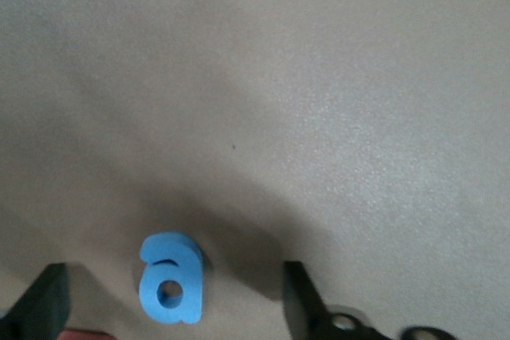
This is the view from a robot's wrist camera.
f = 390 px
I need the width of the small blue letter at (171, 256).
2.2 cm.

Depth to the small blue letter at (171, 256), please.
14.3 cm.

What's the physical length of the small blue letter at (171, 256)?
3.4 cm.

